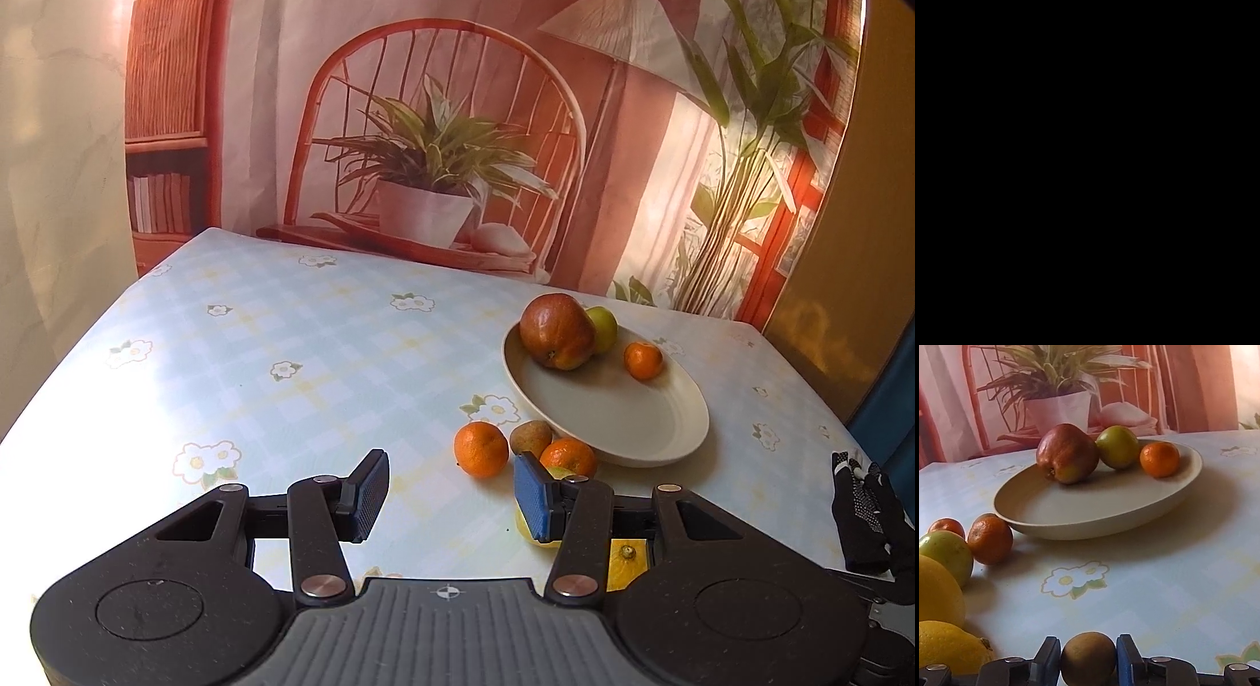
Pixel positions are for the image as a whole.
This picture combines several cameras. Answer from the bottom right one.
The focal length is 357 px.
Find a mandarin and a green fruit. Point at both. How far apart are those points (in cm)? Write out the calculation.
Mandarin: pixel (1159, 460), depth ≈ 32.4 cm
Green fruit: pixel (1118, 447), depth ≈ 35.6 cm
Gap in the image plane ≈ 4.3 cm
Depth gap = 35.6 - 32.4 = 3.2 cm
Straight-line distance = √(gap in the image plane² + depth gap²) = √(4.3² + 3.2²) = 5.4 cm
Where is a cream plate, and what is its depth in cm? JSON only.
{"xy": [1104, 525], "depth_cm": 24.6}
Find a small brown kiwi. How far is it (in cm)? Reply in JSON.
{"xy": [1089, 662], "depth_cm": 13.0}
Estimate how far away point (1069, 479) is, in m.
0.352
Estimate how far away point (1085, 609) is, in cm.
21.1
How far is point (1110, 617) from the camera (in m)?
0.201
